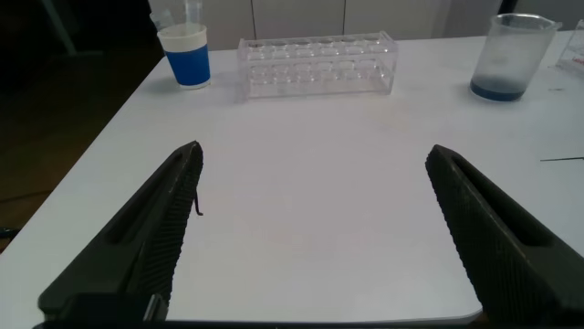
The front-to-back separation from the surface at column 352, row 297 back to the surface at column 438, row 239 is 35 mm.
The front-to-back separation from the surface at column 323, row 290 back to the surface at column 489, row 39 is 175 mm.
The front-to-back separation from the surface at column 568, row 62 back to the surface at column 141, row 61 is 2160 mm.
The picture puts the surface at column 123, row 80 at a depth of 2370 mm.
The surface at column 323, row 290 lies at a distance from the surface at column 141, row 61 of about 2949 mm.
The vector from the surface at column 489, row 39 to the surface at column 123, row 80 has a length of 2583 mm.
